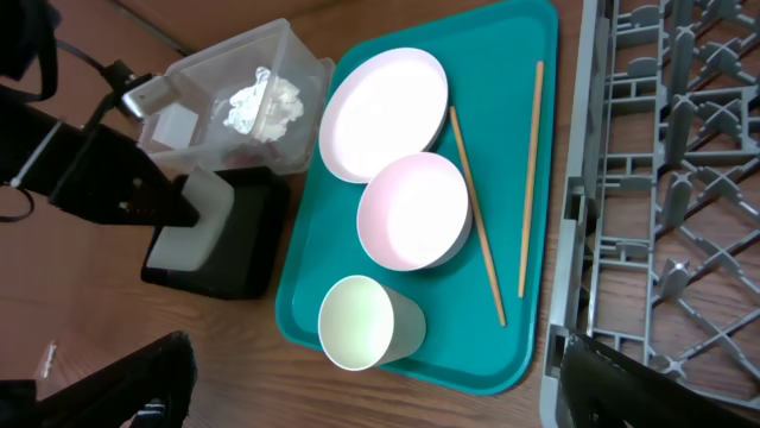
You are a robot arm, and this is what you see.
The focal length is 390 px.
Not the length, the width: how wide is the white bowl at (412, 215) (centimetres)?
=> Around 11.5cm, I'd say.
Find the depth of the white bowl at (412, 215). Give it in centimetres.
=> Somewhere near 40.8cm.
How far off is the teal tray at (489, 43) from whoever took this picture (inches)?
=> It's about 17.5in away.
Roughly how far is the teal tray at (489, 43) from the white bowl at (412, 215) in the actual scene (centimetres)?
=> Looks like 22.2cm.
